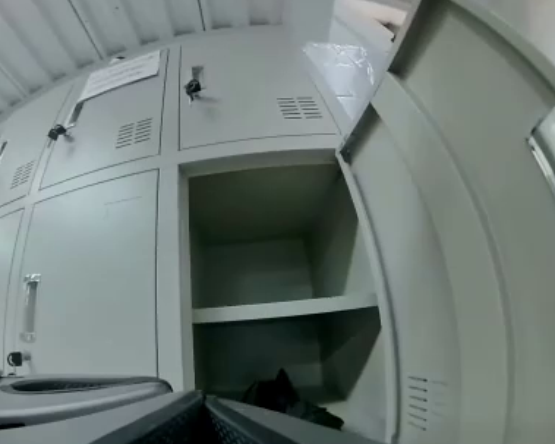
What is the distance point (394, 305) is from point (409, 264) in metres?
0.053

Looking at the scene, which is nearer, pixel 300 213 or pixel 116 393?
pixel 116 393

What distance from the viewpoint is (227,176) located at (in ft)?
1.201

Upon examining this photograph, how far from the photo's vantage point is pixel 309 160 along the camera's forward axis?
1.171 feet

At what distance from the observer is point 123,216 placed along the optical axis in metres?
0.259

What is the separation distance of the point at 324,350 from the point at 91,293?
1.902ft

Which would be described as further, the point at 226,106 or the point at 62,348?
the point at 226,106

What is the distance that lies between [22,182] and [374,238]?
641 mm

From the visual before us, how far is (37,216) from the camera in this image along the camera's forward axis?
24.1 centimetres

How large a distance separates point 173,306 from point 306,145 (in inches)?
11.57

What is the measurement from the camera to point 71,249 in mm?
225

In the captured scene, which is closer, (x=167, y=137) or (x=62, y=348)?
(x=62, y=348)

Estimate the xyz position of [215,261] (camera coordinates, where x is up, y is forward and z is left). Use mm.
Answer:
(-118, 652, 185)

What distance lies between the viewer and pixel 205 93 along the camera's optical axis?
1.294 ft

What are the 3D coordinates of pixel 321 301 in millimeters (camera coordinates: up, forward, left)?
(-105, 299, -64)

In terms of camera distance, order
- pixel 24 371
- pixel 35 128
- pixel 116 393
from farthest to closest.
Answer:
pixel 35 128 → pixel 24 371 → pixel 116 393

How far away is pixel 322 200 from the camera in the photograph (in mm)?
514

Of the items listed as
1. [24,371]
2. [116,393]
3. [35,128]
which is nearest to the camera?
[116,393]

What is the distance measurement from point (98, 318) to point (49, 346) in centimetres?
9.8

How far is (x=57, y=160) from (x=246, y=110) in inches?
14.59

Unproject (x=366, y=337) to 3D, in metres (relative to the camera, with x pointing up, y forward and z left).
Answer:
(-0.194, 0.367, -0.170)

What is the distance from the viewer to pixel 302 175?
411mm

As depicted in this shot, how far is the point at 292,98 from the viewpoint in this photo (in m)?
0.403
